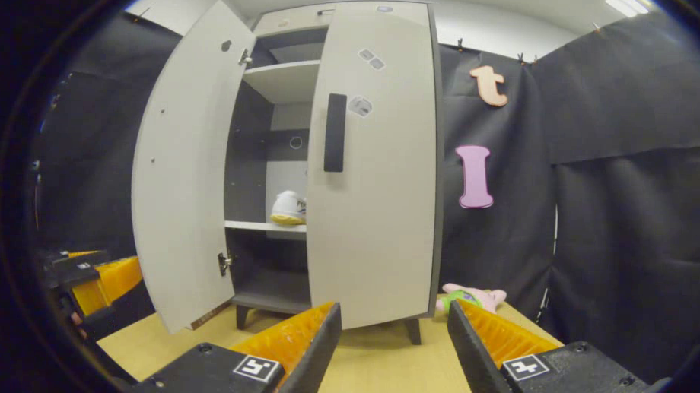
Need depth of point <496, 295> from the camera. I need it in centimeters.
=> That's 65.7 centimeters.
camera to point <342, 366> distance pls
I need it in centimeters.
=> It's about 39.5 centimeters away.
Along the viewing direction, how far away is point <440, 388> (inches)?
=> Roughly 11.5 inches from the viewpoint.
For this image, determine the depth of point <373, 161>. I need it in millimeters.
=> Depth: 444 millimeters.
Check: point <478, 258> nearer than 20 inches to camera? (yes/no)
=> No.
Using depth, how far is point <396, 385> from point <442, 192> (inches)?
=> I get 18.1 inches.
